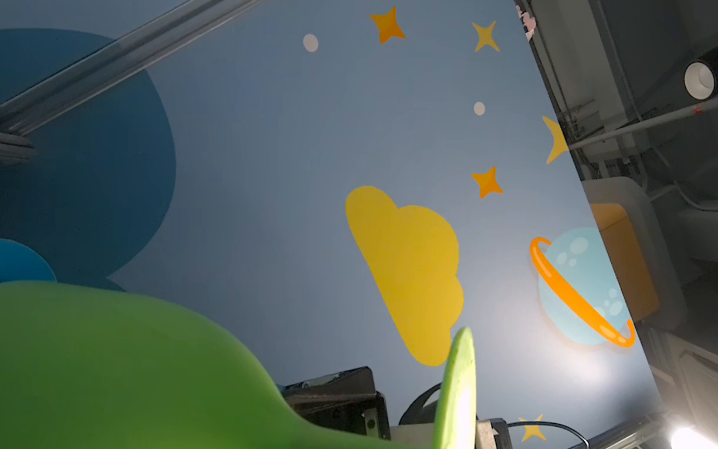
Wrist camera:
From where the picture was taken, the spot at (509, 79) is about 712 mm away.
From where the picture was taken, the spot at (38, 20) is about 624 mm away.
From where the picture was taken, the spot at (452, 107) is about 724 mm away.
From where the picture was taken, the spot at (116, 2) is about 652 mm away.
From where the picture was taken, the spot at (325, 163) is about 751 mm away.
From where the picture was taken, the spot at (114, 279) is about 797 mm away.
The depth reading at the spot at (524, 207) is 727 mm.
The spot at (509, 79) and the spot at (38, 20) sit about 679 mm from each other.
